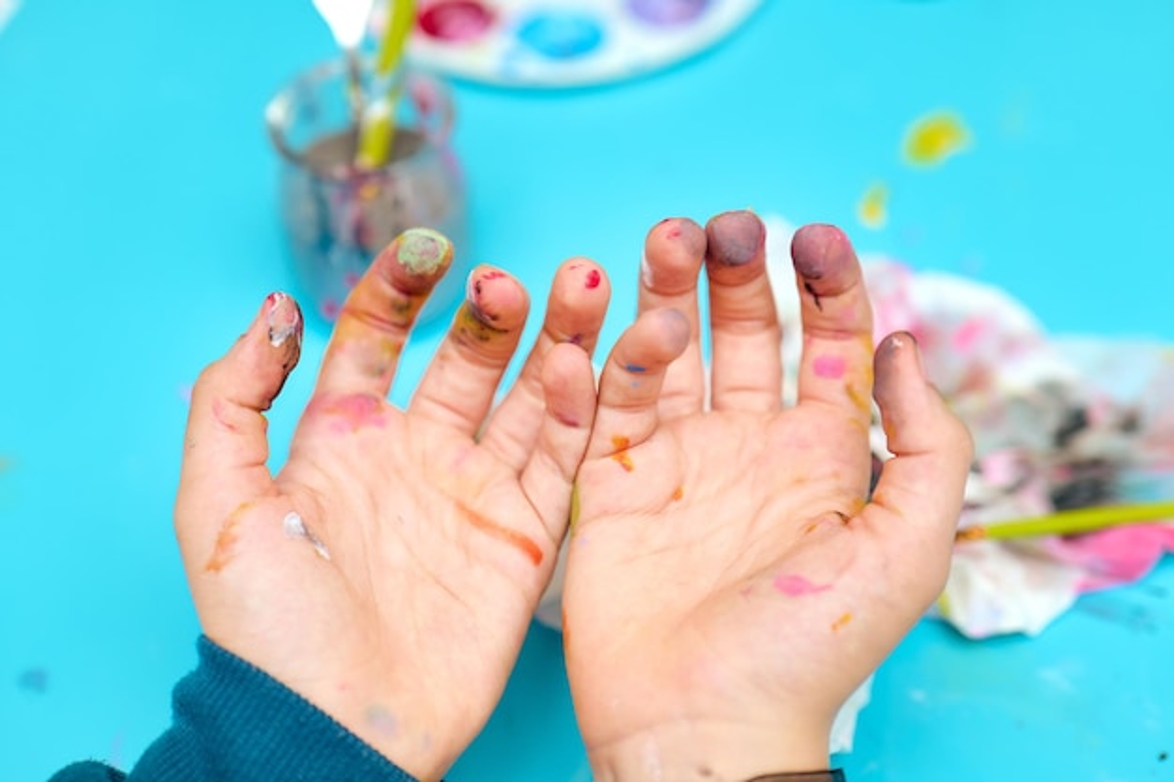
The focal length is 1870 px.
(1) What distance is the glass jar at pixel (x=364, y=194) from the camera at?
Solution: About 57.1 cm.
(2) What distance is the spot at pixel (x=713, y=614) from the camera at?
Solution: About 44.6 cm.
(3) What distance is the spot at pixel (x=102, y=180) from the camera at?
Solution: About 64.1 cm.
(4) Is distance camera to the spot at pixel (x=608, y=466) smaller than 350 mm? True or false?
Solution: False.
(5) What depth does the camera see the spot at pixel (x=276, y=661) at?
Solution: About 44.1 cm.
